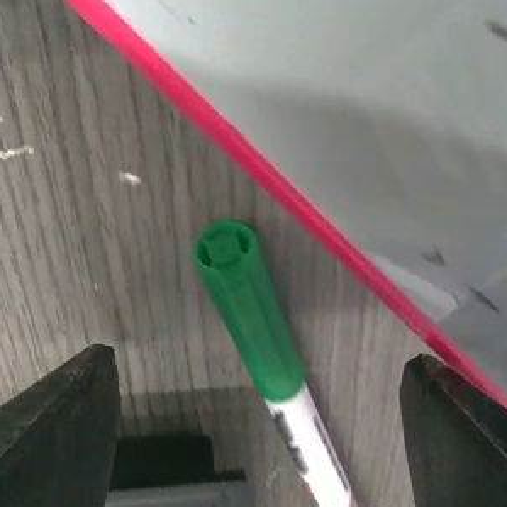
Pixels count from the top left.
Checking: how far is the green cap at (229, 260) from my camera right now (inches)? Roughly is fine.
5 inches.
